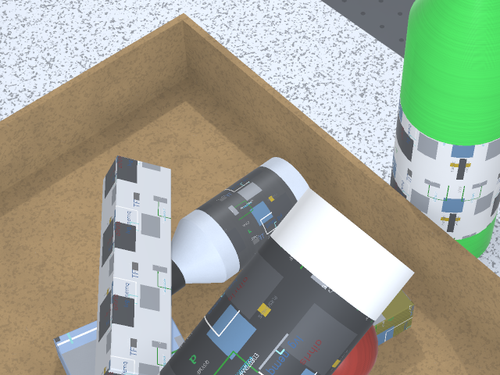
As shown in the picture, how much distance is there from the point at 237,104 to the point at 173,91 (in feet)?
0.240

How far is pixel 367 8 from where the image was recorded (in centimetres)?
214.0

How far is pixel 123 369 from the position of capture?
802 millimetres

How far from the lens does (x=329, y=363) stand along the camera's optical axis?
74.4 centimetres

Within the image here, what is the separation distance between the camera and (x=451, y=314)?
0.928 meters

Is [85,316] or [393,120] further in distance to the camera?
[393,120]

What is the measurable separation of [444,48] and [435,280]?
22.4 cm

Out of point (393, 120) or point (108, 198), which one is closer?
point (108, 198)

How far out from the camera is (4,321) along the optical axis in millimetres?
934

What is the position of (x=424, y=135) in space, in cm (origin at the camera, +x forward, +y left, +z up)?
(84.5, -12.5, 3.7)

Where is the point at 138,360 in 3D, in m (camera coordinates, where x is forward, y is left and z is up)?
(0.812, 0.076, -0.119)

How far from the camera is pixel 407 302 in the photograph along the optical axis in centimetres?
89.6

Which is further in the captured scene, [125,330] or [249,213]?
[249,213]

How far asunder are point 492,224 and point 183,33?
0.320 meters

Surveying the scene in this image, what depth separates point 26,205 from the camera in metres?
1.005

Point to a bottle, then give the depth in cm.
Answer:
(233, 224), 91.6 cm

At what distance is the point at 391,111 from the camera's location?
106.5 centimetres

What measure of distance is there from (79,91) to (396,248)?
298 mm
